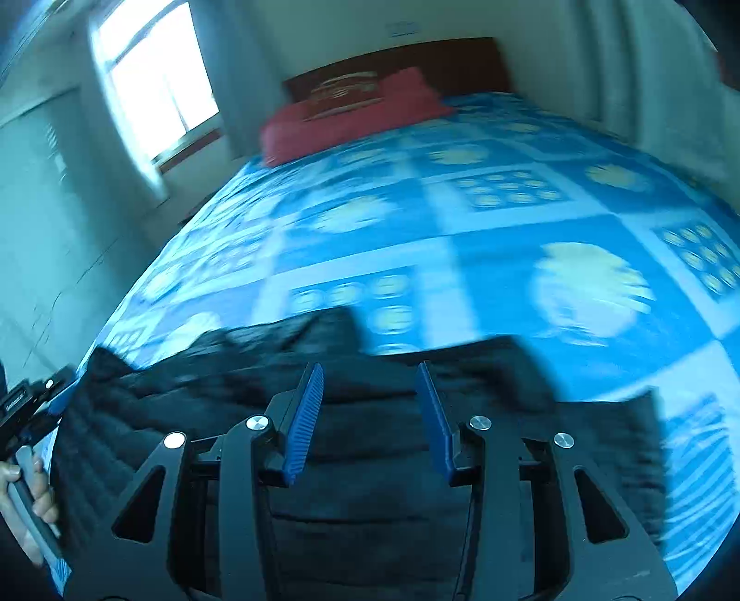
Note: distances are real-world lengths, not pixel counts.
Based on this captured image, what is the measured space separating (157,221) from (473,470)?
2456 mm

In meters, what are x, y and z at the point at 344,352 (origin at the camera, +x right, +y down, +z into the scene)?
(-0.021, 0.041, 0.226)

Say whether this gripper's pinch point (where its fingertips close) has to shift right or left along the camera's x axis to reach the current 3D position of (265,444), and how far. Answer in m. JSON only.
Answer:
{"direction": "left", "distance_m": 0.030}

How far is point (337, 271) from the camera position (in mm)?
343

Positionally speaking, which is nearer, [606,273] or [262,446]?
[262,446]

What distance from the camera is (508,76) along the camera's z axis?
3.236 feet

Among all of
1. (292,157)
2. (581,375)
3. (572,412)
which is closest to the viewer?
(572,412)

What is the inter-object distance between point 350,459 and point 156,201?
2.140 metres

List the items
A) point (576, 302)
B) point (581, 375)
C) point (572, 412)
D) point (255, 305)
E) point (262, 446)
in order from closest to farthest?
point (262, 446) → point (572, 412) → point (581, 375) → point (576, 302) → point (255, 305)

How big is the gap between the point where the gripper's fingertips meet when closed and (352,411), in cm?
4.9

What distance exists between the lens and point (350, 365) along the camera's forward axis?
0.188 meters

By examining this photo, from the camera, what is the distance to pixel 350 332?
242mm

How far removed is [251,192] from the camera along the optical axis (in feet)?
2.715

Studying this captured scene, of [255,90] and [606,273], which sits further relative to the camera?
[255,90]

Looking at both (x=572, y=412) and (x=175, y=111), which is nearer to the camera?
(x=572, y=412)

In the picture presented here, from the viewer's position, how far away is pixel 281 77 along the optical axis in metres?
1.120

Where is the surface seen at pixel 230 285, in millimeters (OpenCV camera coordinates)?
(-217, -24, 405)

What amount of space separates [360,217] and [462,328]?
0.871 ft

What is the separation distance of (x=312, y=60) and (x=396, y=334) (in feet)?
5.111

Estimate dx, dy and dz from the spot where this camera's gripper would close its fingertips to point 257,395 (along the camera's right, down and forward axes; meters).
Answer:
(-0.084, 0.033, 0.061)

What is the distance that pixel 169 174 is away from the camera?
4.894 ft

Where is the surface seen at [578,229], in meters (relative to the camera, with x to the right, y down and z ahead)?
(0.248, -0.085, 0.268)

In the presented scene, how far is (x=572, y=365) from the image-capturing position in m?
0.173

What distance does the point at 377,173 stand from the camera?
1.863 feet

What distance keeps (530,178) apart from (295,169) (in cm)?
73.5

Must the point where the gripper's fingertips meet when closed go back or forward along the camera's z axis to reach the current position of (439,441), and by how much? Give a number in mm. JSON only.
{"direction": "back", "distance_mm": 55}

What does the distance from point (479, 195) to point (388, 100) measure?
84.6cm
